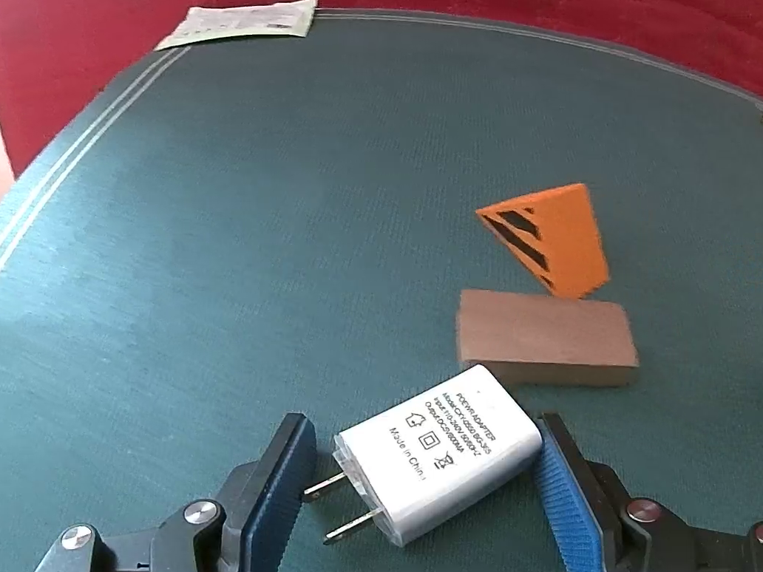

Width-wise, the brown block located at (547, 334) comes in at 3 cm.
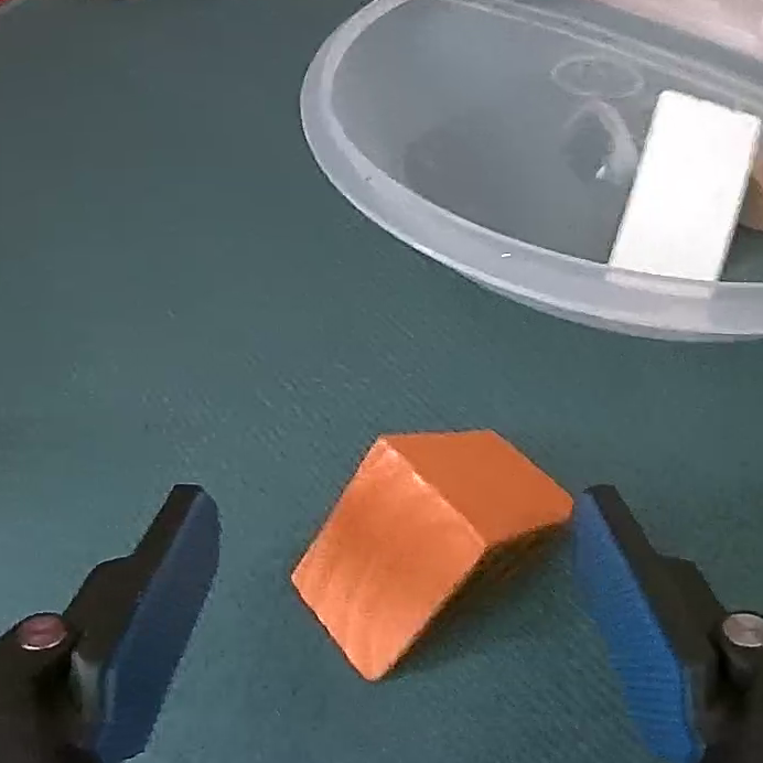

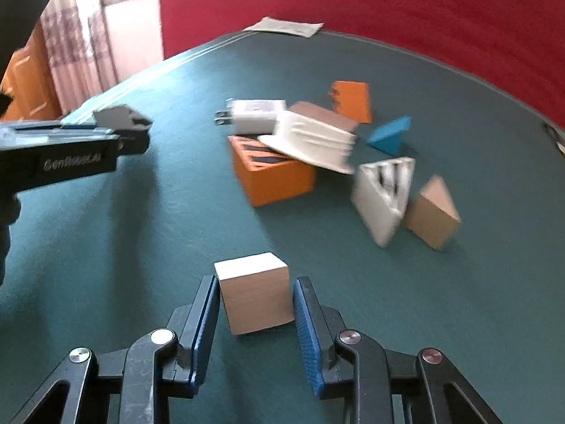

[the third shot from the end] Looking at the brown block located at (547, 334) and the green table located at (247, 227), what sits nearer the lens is the brown block.
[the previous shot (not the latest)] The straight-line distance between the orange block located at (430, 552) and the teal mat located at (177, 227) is 15 cm.
